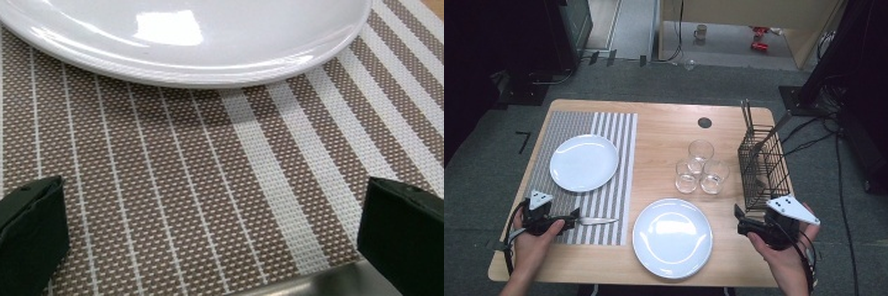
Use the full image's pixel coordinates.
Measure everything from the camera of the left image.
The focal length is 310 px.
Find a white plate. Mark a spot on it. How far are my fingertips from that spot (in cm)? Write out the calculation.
Where the fingertips would meet: pixel (210, 190), depth ≈ 11.4 cm
White plate: pixel (183, 36), depth ≈ 14.9 cm
Forward = object depth - fingertip depth = 14.9 - 11.4 = 3.5 cm
Right of the fingertips ≈ -1.0 cm
Down from the fingertips ≈ -7.2 cm
Straight-line distance = √(forward² + right² + down²) = √(3.5² + (-1.0)² + (-7.2)²) = 8.1 cm
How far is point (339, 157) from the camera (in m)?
0.125
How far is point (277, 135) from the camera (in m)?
0.127
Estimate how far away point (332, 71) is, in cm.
15.0
